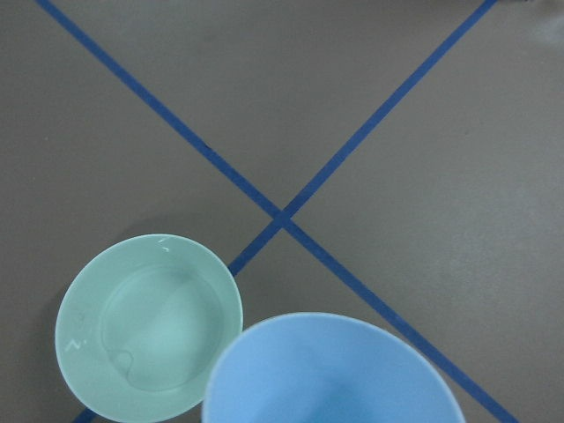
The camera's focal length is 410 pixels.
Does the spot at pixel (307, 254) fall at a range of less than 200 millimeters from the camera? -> no
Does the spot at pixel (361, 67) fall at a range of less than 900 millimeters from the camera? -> yes
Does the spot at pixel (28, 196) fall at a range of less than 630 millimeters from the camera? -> yes
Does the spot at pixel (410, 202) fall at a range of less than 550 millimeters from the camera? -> yes
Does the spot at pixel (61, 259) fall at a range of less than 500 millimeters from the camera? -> yes
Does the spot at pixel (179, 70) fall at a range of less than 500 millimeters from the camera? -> yes
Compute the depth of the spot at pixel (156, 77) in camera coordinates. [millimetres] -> approx. 379 millimeters
